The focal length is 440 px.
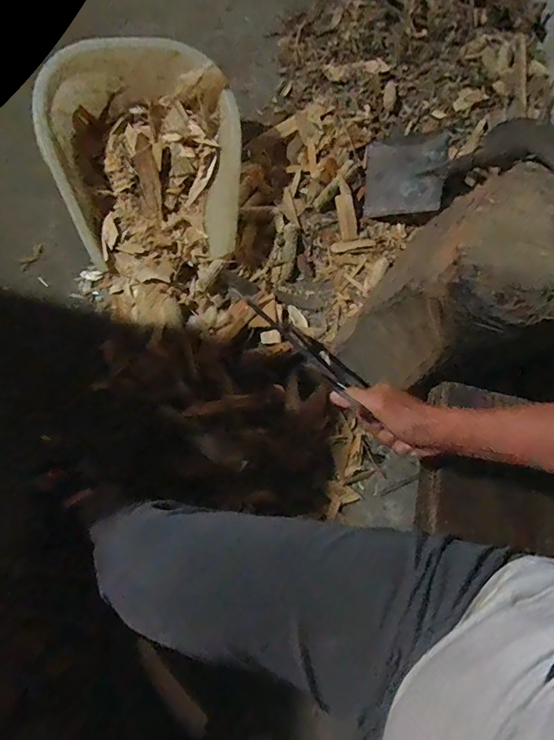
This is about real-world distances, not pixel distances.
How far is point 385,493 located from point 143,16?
1.401m

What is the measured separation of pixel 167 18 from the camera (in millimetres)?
1231

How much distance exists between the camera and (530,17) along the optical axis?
52.58 inches

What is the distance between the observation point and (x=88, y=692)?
99.1cm

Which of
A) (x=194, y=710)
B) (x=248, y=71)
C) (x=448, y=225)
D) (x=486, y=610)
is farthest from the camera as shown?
(x=248, y=71)

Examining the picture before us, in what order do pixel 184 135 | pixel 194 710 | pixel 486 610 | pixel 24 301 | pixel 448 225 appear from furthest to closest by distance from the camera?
pixel 184 135 > pixel 24 301 > pixel 194 710 > pixel 448 225 > pixel 486 610

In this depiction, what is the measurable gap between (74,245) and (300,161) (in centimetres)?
59.5

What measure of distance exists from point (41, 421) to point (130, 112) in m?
0.726

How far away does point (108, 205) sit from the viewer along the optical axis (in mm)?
968

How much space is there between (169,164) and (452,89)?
77.5 centimetres

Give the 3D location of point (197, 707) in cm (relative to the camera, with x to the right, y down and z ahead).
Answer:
(-13.9, 59.2, 77.4)

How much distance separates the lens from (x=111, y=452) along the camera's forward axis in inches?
35.48

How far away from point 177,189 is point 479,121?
30.95 inches

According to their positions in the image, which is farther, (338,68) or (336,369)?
(338,68)

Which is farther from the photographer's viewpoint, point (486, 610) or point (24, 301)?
point (24, 301)

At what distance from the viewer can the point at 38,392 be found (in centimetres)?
89.4

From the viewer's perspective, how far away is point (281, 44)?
1272 millimetres

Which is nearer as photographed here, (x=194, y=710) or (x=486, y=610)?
(x=486, y=610)

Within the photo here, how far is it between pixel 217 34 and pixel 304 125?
388 millimetres

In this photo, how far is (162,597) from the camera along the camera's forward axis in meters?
0.411

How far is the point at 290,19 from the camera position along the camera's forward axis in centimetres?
131.1

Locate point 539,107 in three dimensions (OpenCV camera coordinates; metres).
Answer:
(0.675, -0.675, 1.136)

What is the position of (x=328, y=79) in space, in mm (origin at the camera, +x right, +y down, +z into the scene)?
(144, -816, 1240)
